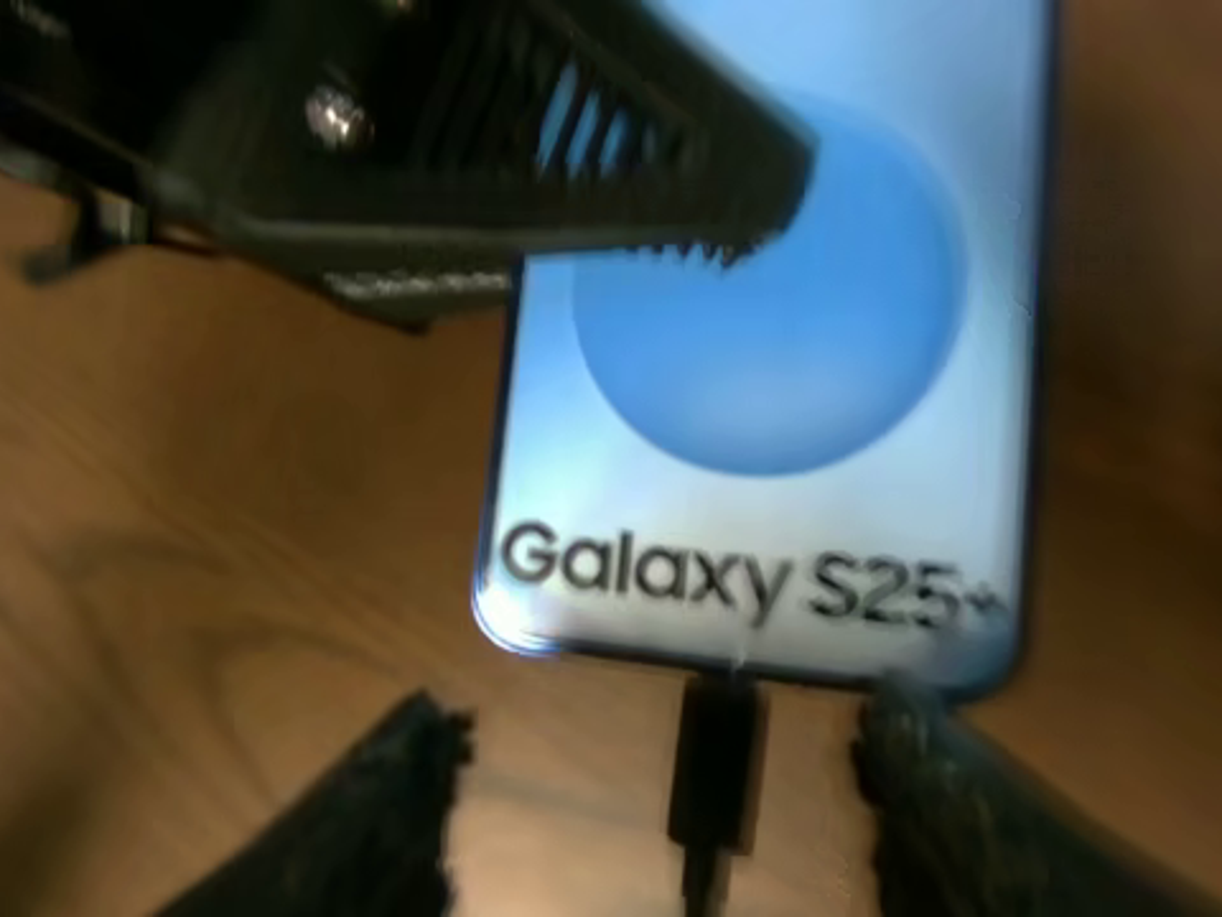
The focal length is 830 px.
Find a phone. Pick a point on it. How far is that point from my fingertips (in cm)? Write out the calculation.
Where the fingertips would meet: pixel (631, 758), depth: about 9.5 cm
Phone: pixel (757, 518), depth: about 11.0 cm
Forward = object depth - fingertip depth = 11.0 - 9.5 = 1.5 cm
Right of the fingertips: about 1.7 cm
Down from the fingertips: about -2.6 cm
Straight-line distance = sqrt(forward^2 + right^2 + down^2) = sqrt(1.5^2 + 1.7^2 + (-2.6)^2) = 3.4 cm
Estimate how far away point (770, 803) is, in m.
0.291
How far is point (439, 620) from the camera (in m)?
0.339
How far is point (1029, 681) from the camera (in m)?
0.286
